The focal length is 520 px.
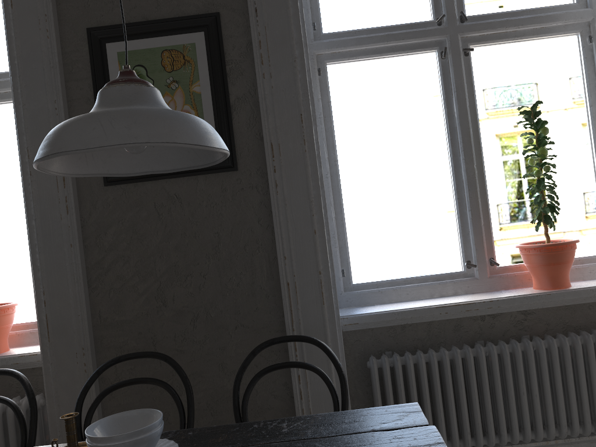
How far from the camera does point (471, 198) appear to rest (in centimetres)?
236

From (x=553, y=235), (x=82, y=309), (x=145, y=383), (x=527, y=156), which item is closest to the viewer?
(x=145, y=383)

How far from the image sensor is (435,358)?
6.88ft

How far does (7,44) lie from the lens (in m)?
1.99

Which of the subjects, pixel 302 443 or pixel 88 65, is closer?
pixel 302 443

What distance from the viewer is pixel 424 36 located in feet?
7.76

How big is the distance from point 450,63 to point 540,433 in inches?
64.6

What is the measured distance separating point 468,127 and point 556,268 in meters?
0.73

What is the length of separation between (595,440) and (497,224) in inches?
157

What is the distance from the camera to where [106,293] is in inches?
78.5

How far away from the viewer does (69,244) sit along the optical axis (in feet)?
6.46

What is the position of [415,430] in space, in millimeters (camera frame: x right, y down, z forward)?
(247, 537, 1333)

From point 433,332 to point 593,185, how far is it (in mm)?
4679

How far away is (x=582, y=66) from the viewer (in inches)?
95.2

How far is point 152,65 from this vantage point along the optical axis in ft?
6.55

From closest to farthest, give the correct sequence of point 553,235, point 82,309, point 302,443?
point 302,443 → point 82,309 → point 553,235

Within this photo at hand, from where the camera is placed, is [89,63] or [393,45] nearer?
[89,63]

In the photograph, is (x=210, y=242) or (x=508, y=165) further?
(x=508, y=165)

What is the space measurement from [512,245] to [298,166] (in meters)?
4.60

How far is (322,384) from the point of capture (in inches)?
77.0

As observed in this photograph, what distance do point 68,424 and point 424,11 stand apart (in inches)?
227

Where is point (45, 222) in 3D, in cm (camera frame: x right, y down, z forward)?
(-105, -1, 197)

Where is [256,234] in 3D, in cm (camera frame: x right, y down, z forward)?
(-25, 4, 199)
